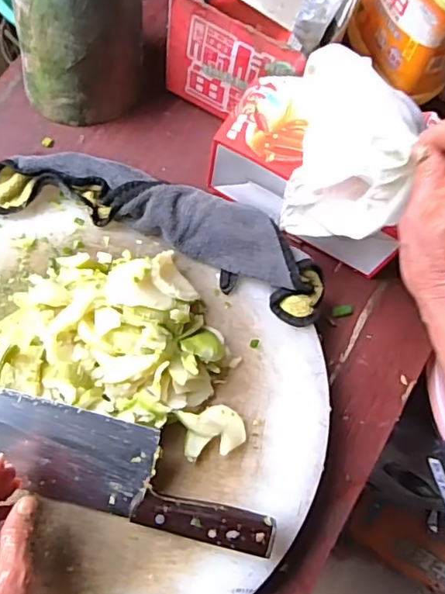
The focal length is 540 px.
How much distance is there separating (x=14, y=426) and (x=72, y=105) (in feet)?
1.267

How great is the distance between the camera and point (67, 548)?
449 millimetres

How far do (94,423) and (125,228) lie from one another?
21.4 cm

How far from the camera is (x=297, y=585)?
0.503 metres

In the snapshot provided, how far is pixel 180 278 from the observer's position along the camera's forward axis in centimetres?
52.2

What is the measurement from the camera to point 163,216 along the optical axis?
53.4cm

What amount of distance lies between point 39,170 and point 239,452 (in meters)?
0.346

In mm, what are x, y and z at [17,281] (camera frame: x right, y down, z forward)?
(-211, -14, 538)

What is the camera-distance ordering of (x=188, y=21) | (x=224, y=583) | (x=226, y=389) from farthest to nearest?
1. (x=188, y=21)
2. (x=226, y=389)
3. (x=224, y=583)

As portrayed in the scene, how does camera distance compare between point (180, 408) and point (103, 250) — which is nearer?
point (180, 408)

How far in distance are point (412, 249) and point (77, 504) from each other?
348 millimetres

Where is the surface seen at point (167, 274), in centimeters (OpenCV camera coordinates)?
(-5.4, -1.9, 51.2)

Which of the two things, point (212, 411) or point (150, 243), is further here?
point (150, 243)

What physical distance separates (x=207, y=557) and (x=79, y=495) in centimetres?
12.7

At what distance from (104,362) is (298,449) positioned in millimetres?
198

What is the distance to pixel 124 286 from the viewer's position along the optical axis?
48.6cm

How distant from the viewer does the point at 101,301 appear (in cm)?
48.4

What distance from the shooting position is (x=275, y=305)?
0.545 m

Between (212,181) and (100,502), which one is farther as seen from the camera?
(212,181)

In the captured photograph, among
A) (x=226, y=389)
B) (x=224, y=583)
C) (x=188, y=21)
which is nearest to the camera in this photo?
(x=224, y=583)

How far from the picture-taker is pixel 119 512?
0.456 meters

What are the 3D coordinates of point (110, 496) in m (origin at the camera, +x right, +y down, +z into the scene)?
(-0.100, 0.178, 0.455)

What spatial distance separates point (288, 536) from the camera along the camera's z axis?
0.470 metres
